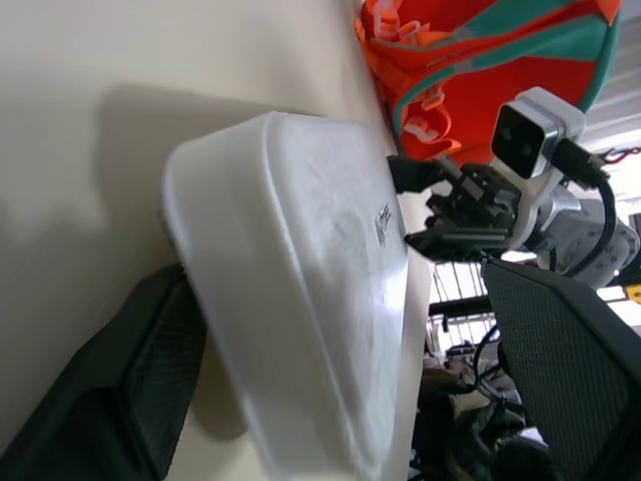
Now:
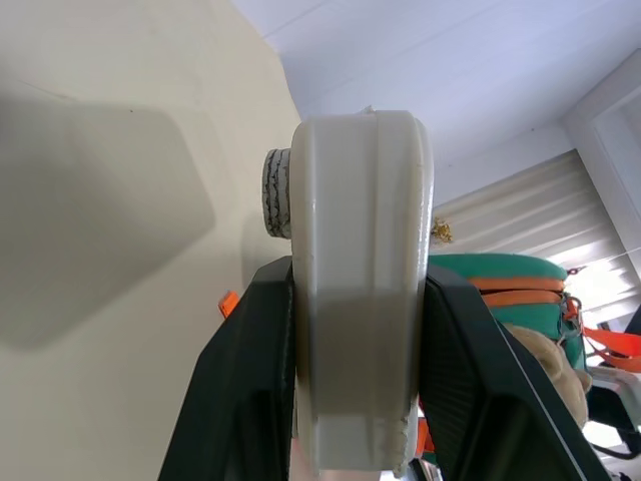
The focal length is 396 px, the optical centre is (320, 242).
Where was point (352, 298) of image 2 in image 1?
moved
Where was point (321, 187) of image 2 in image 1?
moved
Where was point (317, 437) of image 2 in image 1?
moved
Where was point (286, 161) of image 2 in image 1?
moved
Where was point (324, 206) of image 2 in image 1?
moved
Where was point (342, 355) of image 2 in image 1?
moved
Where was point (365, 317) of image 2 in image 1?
moved
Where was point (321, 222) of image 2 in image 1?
moved
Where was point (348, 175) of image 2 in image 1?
moved
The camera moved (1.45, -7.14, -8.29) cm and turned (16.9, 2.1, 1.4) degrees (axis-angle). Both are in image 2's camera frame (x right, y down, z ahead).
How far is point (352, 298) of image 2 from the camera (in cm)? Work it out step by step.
Match in image 1: it moved, so can't triangulate
Estimated depth ≈ 7.3 cm
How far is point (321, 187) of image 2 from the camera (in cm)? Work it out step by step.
Match in image 1: it moved, so can't triangulate
Estimated depth ≈ 7.2 cm
